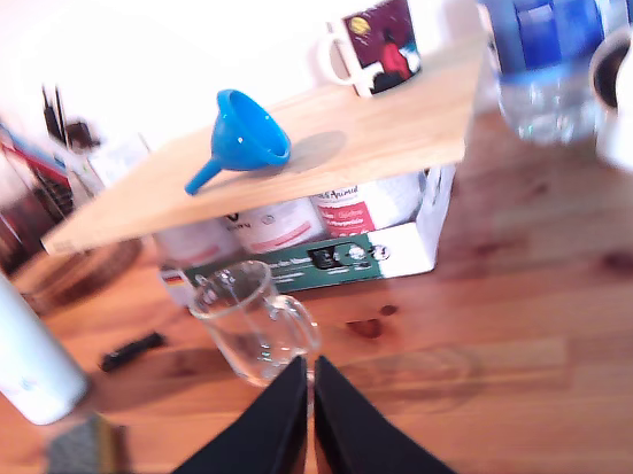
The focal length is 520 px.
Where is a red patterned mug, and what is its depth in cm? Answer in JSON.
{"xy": [373, 41], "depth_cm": 49.5}
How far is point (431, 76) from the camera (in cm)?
50.7
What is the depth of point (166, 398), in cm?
49.2
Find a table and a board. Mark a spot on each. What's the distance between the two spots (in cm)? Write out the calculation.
Table: at (523, 307), depth ≈ 40.0 cm
Board: at (386, 127), depth ≈ 43.7 cm
Difference across the image ≈ 17.6 cm
Depth difference = 43.7 − 40.0 = 3.7 cm
Straight-line distance = √(difference across the image² + depth difference²) = √(17.6² + 3.7²) = 18.0 cm
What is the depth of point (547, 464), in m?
0.293
